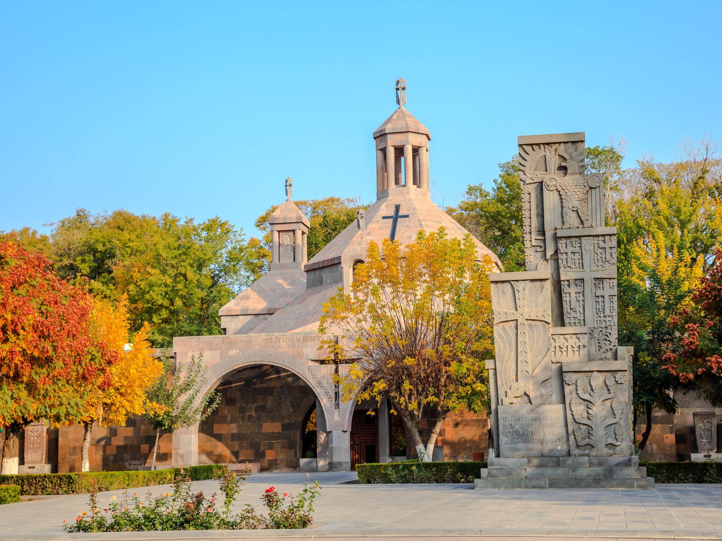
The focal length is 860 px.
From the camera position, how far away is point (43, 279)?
16868 mm

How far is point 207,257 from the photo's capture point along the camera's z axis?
137 ft

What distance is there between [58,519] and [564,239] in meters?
9.64

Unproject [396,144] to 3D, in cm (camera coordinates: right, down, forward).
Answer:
(156, -552, 3745)

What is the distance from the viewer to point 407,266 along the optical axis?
21089mm

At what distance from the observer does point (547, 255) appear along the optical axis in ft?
51.8

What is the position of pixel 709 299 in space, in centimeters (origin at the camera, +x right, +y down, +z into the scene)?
(729, 61, 1800)

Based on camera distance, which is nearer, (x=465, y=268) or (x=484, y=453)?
(x=465, y=268)

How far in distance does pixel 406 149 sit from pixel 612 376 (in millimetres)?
23689

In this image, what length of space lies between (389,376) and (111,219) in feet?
111

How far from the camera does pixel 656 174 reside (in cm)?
4094

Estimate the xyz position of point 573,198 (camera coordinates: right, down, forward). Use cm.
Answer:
(392, -132, 1581)

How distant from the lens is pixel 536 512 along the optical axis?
10879 millimetres

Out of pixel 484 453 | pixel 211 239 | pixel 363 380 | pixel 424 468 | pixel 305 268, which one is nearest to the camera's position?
pixel 424 468

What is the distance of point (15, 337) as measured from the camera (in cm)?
1547

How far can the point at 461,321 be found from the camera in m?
20.1

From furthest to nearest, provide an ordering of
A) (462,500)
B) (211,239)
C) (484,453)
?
(211,239) → (484,453) → (462,500)

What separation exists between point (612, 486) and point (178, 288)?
2932 centimetres

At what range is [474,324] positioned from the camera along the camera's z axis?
67.3 feet

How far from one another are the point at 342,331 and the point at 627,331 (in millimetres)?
8636

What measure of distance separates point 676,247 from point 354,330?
15283 mm

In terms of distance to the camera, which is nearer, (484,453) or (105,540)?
(105,540)
